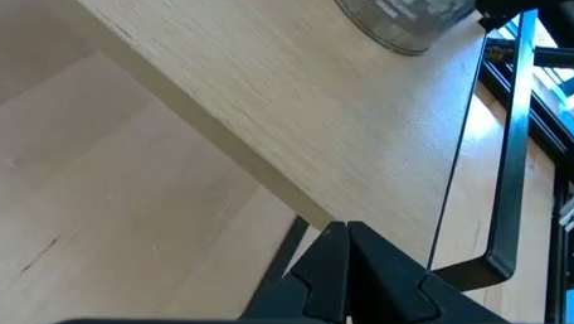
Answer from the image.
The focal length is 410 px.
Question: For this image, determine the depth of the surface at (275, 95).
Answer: 13.8 centimeters.

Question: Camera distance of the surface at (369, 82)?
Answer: 16.8 centimeters.

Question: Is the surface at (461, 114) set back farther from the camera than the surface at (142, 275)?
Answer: No.

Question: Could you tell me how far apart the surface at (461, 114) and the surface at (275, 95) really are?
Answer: 10.7 centimeters.

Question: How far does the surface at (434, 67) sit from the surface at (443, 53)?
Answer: 1.6 centimeters.

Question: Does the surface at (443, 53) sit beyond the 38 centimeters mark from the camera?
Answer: No.

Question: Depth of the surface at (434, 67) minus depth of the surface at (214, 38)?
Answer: 6.6 centimeters.

